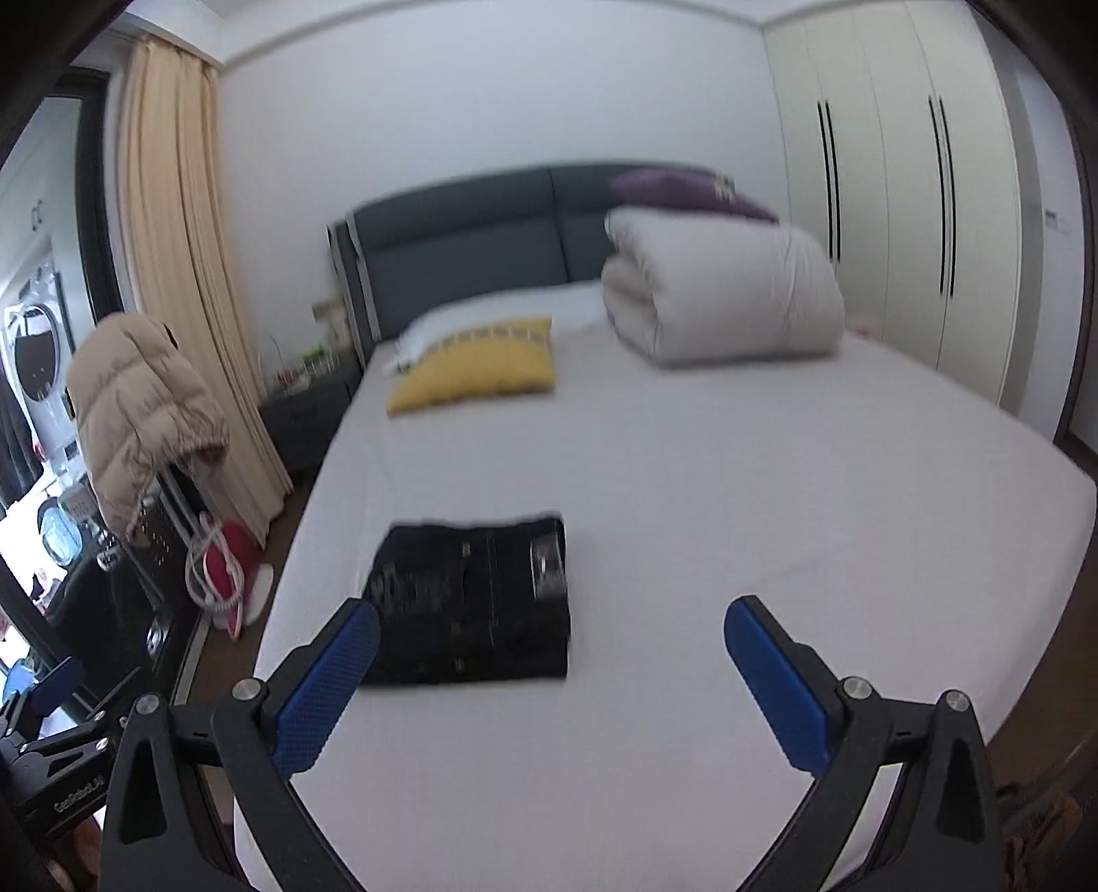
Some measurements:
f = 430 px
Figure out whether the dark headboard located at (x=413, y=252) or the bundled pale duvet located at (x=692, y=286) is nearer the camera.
The bundled pale duvet.

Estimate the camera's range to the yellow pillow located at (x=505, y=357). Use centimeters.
120.3 centimeters.

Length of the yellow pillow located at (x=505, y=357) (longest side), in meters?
0.447 meters.

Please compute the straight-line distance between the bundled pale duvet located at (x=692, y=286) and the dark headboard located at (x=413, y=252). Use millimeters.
1299 millimeters.

